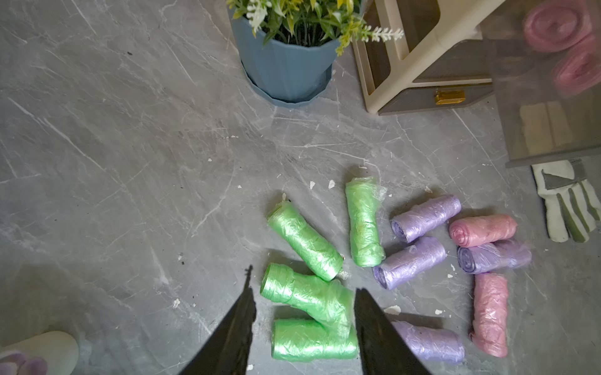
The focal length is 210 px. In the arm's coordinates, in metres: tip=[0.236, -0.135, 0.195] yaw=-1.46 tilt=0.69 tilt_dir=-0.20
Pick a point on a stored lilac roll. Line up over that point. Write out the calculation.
Stored lilac roll: pixel (426, 215)
Going straight down, the gripper lands at: (267, 250)
Error right in the picture ~ 0.217 m
Error up in the picture ~ 0.041 m
Picture right, in the arm's axes = (cos(yaw), sin(yaw)) = (cos(-1.46), sin(-1.46)) = (0.111, -0.994)
Picture up, in the arm's axes = (-sin(yaw), cos(yaw)) = (0.994, 0.111)
Move = error right * picture right + error up * picture up = 0.217 * (0.111, -0.994) + 0.041 * (0.994, 0.111) = (0.065, -0.211) m
Goal = tip + move = (0.236, -0.135) + (0.065, -0.211) = (0.301, -0.346) m
Length of the move = sqrt(0.065**2 + (-0.211)**2) = 0.221 m
Lined up before the move (within 0.02 m)? 0.221 >= 0.02, so no
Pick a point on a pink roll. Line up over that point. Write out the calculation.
Pink roll: pixel (479, 231)
Going straight down, the gripper lands at: (267, 250)
Error right in the picture ~ 0.305 m
Error up in the picture ~ 0.020 m
Picture right, in the arm's axes = (cos(yaw), sin(yaw)) = (cos(-1.46), sin(-1.46)) = (0.111, -0.994)
Picture up, in the arm's axes = (-sin(yaw), cos(yaw)) = (0.994, 0.111)
Move = error right * picture right + error up * picture up = 0.305 * (0.111, -0.994) + 0.020 * (0.994, 0.111) = (0.054, -0.301) m
Goal = tip + move = (0.236, -0.135) + (0.054, -0.301) = (0.290, -0.436) m
Length of the move = sqrt(0.054**2 + (-0.301)**2) = 0.306 m
Lined up before the move (within 0.02 m)? 0.306 >= 0.02, so no
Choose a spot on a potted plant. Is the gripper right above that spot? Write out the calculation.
Potted plant: pixel (291, 35)
Going straight down, the gripper lands at: (267, 250)
Error right in the picture ~ 0.006 m
Error up in the picture ~ 0.186 m
Picture right, in the arm's axes = (cos(yaw), sin(yaw)) = (cos(-1.46), sin(-1.46)) = (0.111, -0.994)
Picture up, in the arm's axes = (-sin(yaw), cos(yaw)) = (0.994, 0.111)
Move = error right * picture right + error up * picture up = 0.006 * (0.111, -0.994) + 0.186 * (0.994, 0.111) = (0.186, 0.015) m
Goal = tip + move = (0.236, -0.135) + (0.186, 0.015) = (0.422, -0.120) m
Length of the move = sqrt(0.186**2 + 0.015**2) = 0.187 m
Lined up (within 0.02 m)? 0.187 >= 0.02, so no
